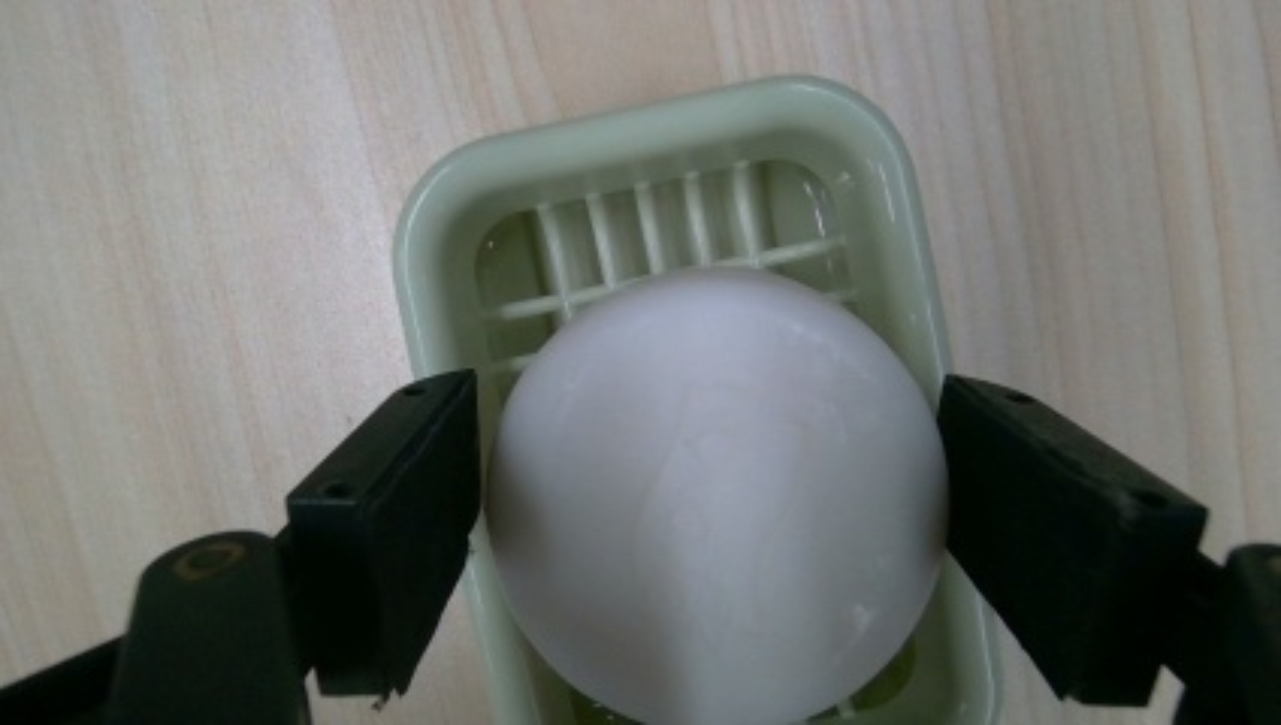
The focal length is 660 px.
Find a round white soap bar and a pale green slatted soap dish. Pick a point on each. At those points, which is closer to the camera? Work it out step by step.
Round white soap bar: pixel (717, 502), depth ≈ 8.6 cm
Pale green slatted soap dish: pixel (660, 176), depth ≈ 10.8 cm
Comparison: 8.6 < 10.8
Closer: round white soap bar
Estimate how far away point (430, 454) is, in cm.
7.5
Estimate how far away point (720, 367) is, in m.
0.086
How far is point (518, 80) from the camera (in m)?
0.131
